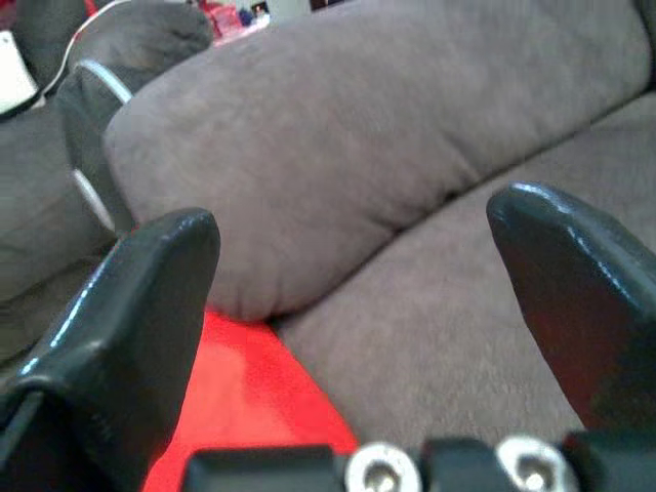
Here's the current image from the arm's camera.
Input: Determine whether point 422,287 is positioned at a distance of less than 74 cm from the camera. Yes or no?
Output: yes
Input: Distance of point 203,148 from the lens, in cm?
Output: 30.9 cm
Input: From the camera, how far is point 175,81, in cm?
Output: 35.7 cm
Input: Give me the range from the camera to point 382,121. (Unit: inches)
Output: 13.1 in
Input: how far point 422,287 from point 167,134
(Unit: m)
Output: 0.224 m
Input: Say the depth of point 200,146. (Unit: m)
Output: 0.310 m
